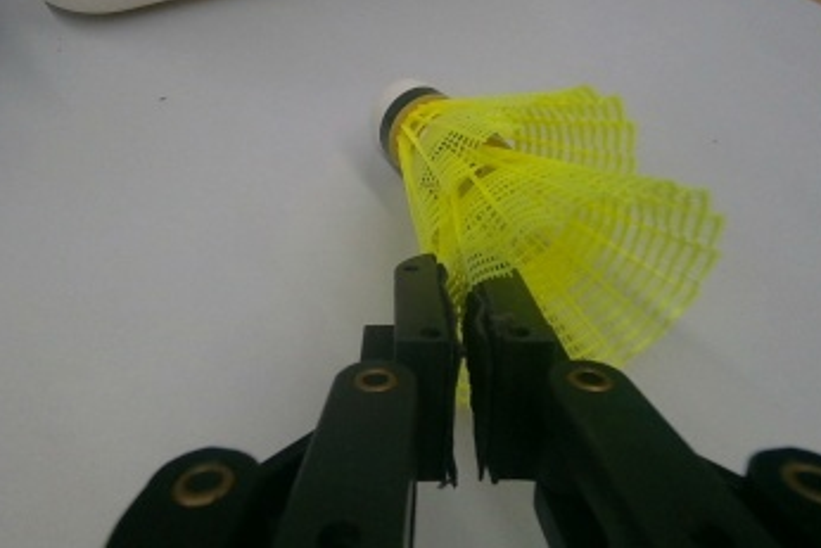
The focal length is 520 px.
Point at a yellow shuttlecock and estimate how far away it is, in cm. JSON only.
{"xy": [501, 193], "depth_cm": 11.6}
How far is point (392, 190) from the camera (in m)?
0.17
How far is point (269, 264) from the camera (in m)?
0.15
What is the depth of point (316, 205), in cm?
16.7
